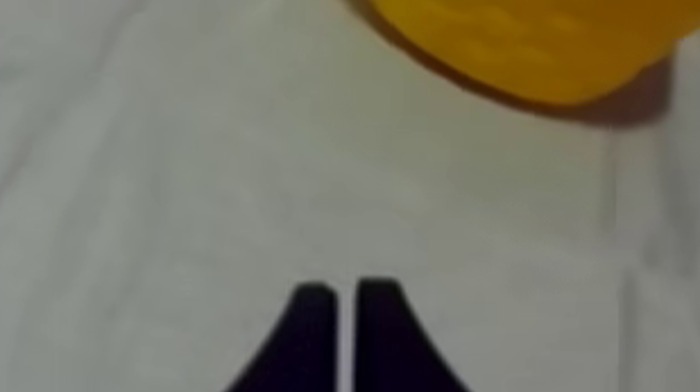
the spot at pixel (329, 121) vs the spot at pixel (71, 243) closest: spot at pixel (71, 243)
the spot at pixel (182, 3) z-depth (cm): 37
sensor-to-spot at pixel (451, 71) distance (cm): 39
